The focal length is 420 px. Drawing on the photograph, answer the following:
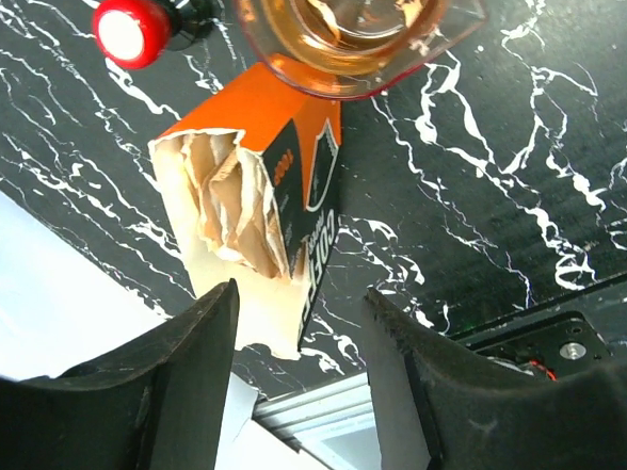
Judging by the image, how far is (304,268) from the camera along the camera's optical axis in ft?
0.707

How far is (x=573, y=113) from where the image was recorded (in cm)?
26.1

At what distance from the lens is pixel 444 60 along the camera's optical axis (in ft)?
0.844

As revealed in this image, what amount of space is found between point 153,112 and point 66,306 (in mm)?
249

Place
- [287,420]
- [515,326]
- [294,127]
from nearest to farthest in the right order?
[294,127] → [515,326] → [287,420]

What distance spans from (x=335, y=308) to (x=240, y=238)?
23.3 centimetres

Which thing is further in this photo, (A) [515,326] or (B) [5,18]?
(A) [515,326]

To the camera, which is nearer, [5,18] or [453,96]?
[453,96]

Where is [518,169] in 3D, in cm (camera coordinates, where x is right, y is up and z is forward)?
(14.1, 4.5, 28.9)

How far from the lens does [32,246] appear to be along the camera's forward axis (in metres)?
0.424

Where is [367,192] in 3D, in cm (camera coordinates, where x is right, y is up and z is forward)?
(4.1, 3.3, 32.3)

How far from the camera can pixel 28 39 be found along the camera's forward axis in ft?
0.991

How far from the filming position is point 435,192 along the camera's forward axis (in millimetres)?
312

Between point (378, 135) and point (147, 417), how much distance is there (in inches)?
10.27

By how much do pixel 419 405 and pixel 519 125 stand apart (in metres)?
0.251

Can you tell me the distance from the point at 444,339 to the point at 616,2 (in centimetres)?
23.7

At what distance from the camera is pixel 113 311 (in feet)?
1.543

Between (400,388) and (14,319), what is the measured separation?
0.440 metres

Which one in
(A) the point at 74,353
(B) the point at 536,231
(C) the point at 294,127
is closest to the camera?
(C) the point at 294,127

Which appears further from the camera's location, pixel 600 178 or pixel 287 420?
pixel 287 420

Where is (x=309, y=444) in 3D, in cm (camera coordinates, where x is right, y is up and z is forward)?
(-0.5, -29.5, 58.2)

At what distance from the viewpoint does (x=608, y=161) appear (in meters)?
0.274

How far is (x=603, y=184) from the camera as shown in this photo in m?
0.284
